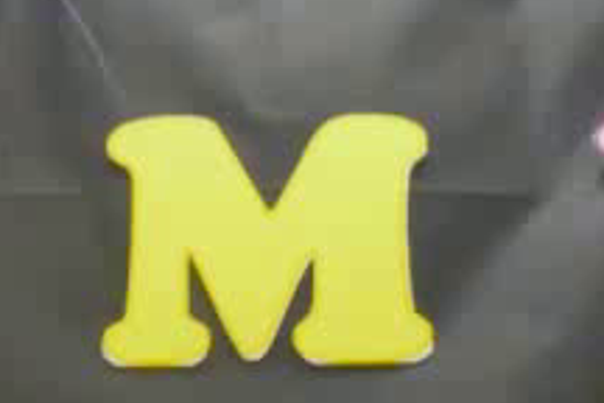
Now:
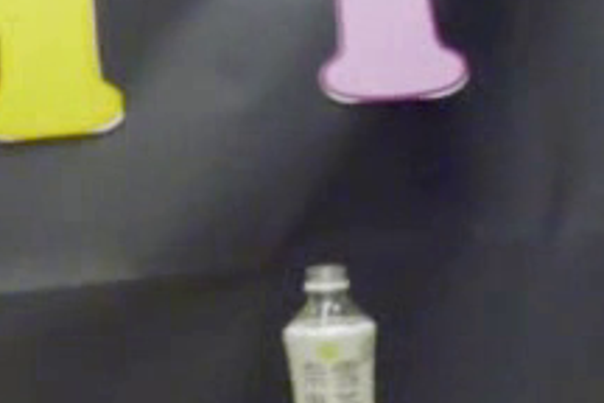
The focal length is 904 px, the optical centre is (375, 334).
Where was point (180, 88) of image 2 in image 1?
[486, 323]
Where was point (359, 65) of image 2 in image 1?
out of view
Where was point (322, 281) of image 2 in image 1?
out of view
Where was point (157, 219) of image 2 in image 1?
out of view
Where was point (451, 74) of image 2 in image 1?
out of view
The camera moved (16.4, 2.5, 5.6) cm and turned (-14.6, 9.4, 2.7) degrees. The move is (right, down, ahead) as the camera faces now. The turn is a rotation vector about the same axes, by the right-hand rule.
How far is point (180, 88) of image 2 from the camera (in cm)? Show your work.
Match in image 1: (486, 323)
Lens distortion: too large to triangulate
Estimated depth: about 87.8 cm
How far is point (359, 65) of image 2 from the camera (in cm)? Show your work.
Match in image 1: out of view, so can't triangulate
Estimated depth: about 92.2 cm
